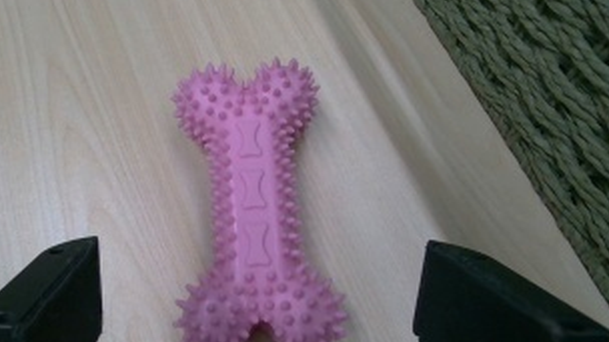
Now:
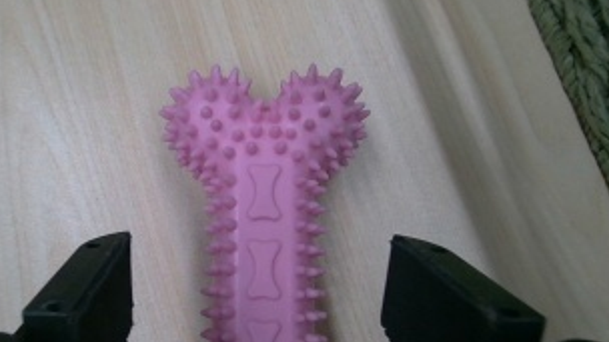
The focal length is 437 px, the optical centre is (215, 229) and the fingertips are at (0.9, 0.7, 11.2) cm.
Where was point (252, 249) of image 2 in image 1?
[243, 176]
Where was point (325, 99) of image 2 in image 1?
[286, 76]
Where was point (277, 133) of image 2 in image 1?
[255, 100]
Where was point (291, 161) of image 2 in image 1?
[266, 117]
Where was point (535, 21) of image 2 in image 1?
[432, 29]
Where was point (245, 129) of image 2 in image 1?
[232, 99]
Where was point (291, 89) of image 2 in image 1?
[263, 73]
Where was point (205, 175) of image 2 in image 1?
[206, 135]
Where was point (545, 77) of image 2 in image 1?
[446, 66]
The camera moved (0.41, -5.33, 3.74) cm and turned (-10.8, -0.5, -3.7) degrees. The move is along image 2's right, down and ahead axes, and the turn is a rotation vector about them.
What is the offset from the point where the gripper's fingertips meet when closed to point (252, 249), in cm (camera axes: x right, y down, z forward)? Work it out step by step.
In image 1: (243, 176)
Lens distortion: small
Corrected for the turn = (243, 176) rotated by (10.8, 0.5, 3.7) degrees = (254, 92)
Shift in y = 92 - 249 = -157 px
Pixels from centre = 92 - 229 = -137 px
Depth = (focal length * move down - pixels from centre * move ahead) / shift = (437 * (-5.33) - (-137) * 3.74) / (-157) = (-2329.21 - (-512.38)) / (-157) = -1816.83 / (-157) = 11.6 cm
Right of the camera = (x - centre x) * depth / focal length = (252 - 215) * 11.6 / 437 = 1.0 cm
Down from the camera = (y - centre y) * depth / focal length = (249 - 229) * 11.6 / 437 = 0.5 cm
Offset = (right, down, depth) - fingertips = (1.0, 0.5, 11.6) - (0.9, 0.7, 11.2) = (0.1, -0.2, 0.4) cm
Between the fingers? yes
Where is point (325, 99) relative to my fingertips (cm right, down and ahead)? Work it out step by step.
In image 1: (286, 76)
Lens distortion: small
Corrected for the turn = (286, 76) rotated by (10.8, 0.5, 3.7) degrees = (310, -19)
Shift in y = -19 - 99 = -118 px
Pixels from centre = -19 - 229 = -248 px
Depth = (focal length * move down - pixels from centre * move ahead) / shift = (437 * (-5.33) - (-248) * 3.74) / (-118) = (-2329.21 - (-927.52)) / (-118) = -1401.69 / (-118) = 11.9 cm
Right of the camera = (x - centre x) * depth / focal length = (325 - 215) * 11.9 / 437 = 3.0 cm
Down from the camera = (y - centre y) * depth / focal length = (99 - 229) * 11.9 / 437 = -3.5 cm
Offset = (right, down, depth) - fingertips = (3.0, -3.5, 11.9) - (0.9, 0.7, 11.2) = (2.1, -4.2, 0.7) cm
Between the fingers? no
